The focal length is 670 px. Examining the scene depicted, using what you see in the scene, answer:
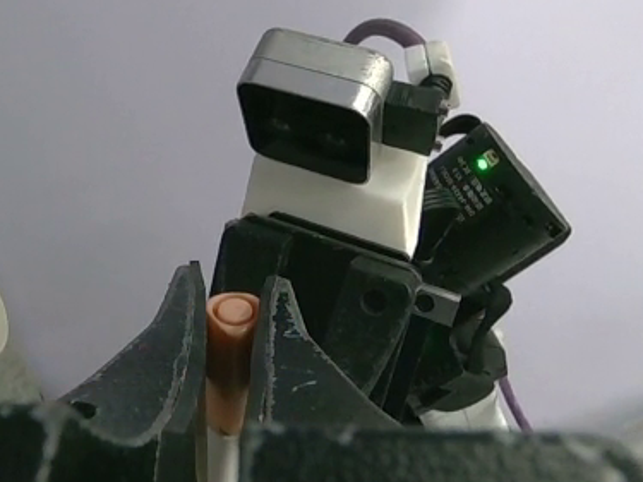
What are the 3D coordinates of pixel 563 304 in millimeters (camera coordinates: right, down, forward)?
(280, 73, 807)

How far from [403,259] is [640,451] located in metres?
0.73

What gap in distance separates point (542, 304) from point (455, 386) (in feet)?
1.68

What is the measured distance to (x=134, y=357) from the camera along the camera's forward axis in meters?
0.10

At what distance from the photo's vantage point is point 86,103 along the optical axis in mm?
795

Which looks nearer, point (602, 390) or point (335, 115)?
point (335, 115)

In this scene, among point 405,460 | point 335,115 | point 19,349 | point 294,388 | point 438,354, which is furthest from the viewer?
point 19,349

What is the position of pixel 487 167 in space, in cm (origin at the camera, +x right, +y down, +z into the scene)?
(6.4, -2.9, 26.6)

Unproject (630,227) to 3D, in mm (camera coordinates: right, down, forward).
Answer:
(355, -17, 802)

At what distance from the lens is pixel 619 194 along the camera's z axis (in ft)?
2.62

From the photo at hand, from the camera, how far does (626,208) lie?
80.1 cm

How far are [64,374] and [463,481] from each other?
860mm

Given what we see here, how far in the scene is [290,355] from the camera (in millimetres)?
98

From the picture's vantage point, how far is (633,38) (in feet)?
2.59

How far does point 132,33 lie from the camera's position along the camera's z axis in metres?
0.79

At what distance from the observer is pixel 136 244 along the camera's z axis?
0.80m

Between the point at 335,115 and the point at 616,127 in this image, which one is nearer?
the point at 335,115

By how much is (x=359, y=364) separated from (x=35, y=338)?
2.376ft

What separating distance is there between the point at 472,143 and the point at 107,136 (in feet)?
2.04

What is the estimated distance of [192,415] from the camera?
0.263ft

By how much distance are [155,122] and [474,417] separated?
565 millimetres

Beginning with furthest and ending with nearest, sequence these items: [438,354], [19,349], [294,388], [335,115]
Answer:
1. [19,349]
2. [438,354]
3. [335,115]
4. [294,388]

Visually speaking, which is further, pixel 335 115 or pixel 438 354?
pixel 438 354
